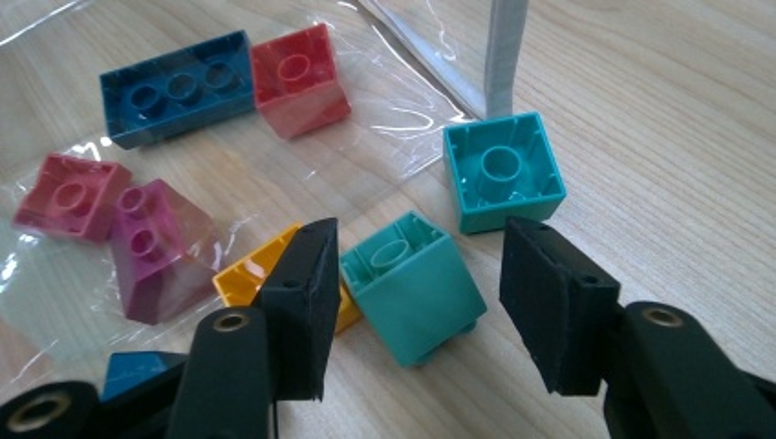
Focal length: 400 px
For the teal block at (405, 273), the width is 3.1 cm.
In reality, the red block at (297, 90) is 3.1 cm wide.
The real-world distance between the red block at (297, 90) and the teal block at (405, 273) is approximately 8.4 cm.
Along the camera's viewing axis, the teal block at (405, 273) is 10.8 cm out.
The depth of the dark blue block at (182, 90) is 16.6 cm.
